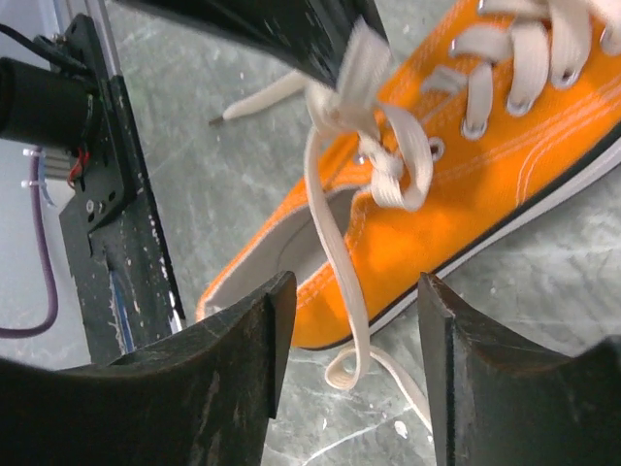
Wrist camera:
If a depth cutoff kept only the closer of the small white scrap located at (400, 426) and the shoe located at (540, 83), would the small white scrap located at (400, 426) be kept?

No

To widen the gap between the small white scrap located at (400, 426) and the shoe located at (540, 83), which way in the picture should the small white scrap located at (400, 426) be slid, right or left?

Left

Facing the camera, which way do I nudge the shoe located at (540, 83) so it gets nearer the small white scrap located at (400, 426), my left or right?

Right

In a camera frame with z pointing forward, is the z-offset from the shoe located at (540, 83) to the small white scrap located at (400, 426) negative or positive?

Positive

